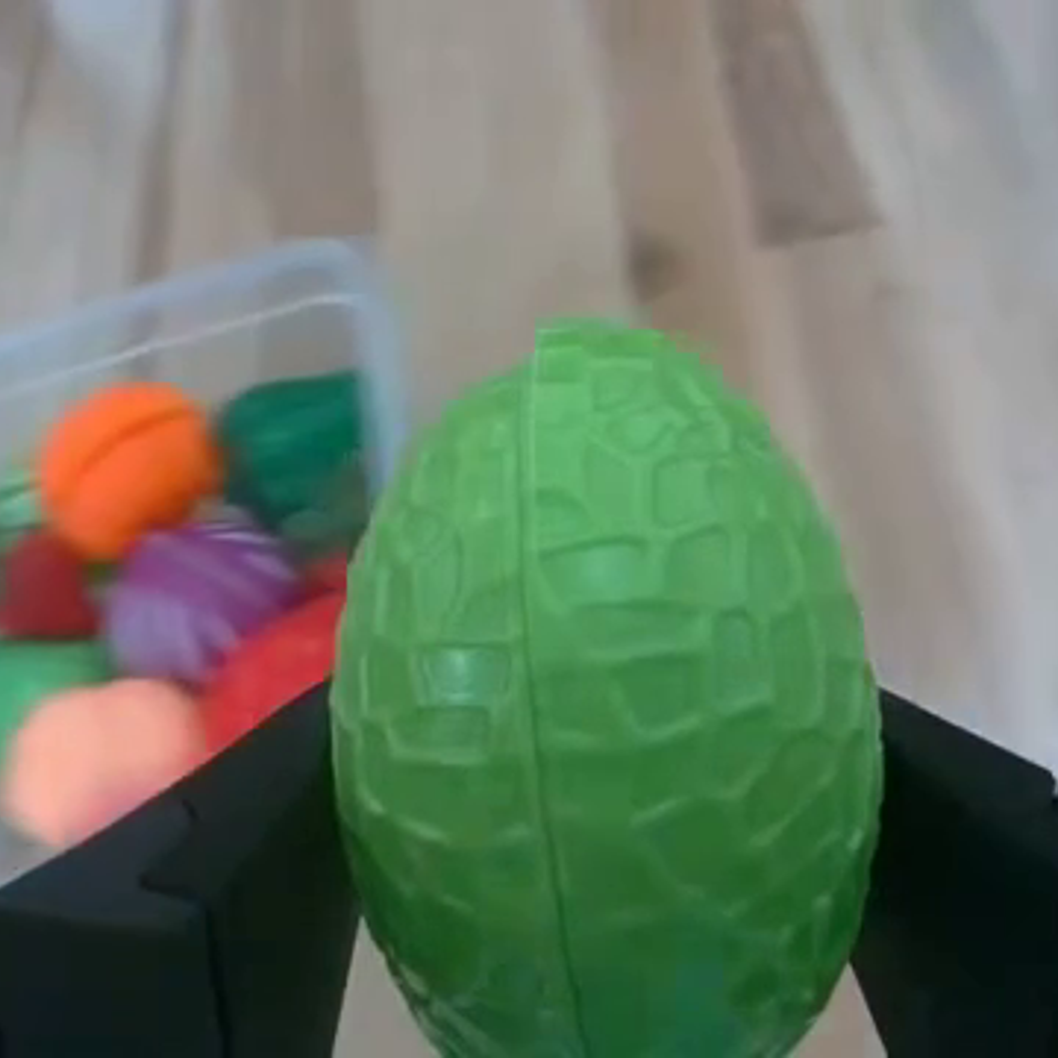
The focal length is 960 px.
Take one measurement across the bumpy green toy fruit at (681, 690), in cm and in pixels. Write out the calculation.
Actual span ≈ 4.4 cm
Edge pixels: (333, 690), (874, 690)
Span in pixels = 874 - 333 = 541 px
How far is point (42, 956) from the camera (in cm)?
4.1
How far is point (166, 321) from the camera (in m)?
0.284
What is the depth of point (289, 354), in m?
0.340
